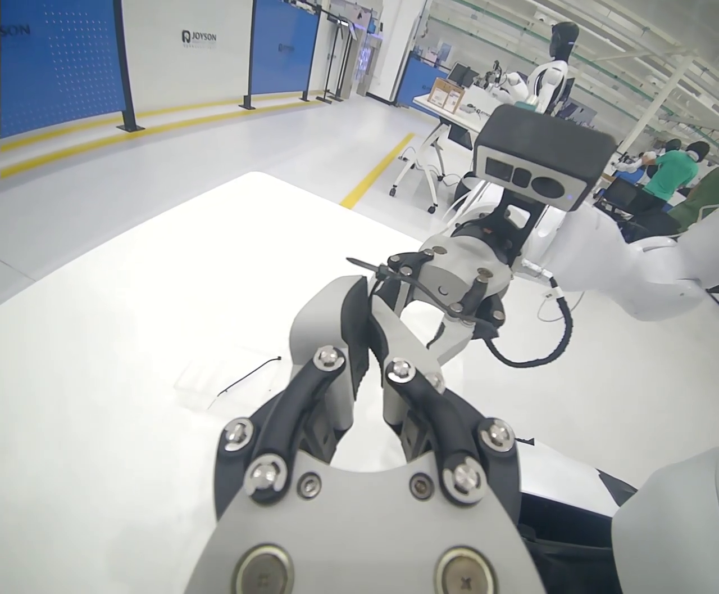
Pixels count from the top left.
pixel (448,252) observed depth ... 21 cm
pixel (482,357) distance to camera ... 143 cm
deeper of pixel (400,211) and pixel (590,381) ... Pixel (400,211)
